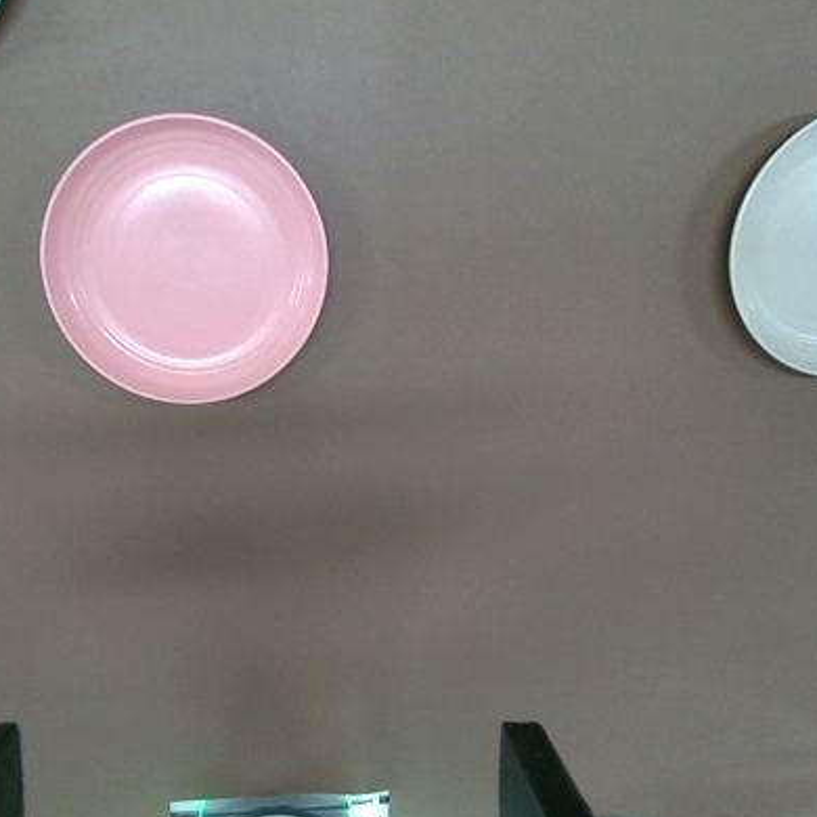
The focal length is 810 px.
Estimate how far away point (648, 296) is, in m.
0.607
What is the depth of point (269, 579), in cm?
65.8
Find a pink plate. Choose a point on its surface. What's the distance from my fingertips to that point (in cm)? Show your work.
Where the fingertips would meet: pixel (263, 741), depth ≈ 16.4 cm
Pink plate: pixel (185, 237), depth ≈ 57.8 cm
Ahead = object depth - fingertip depth = 57.8 - 16.4 = 41.4 cm
Right of the fingertips ≈ -8.2 cm
Down from the fingertips ≈ -20.2 cm
Straight-line distance = sqrt(ahead^2 + right^2 + down^2) = sqrt(41.4^2 + (-8.2)^2 + (-20.2)^2) = 46.8 cm
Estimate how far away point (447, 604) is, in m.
0.671
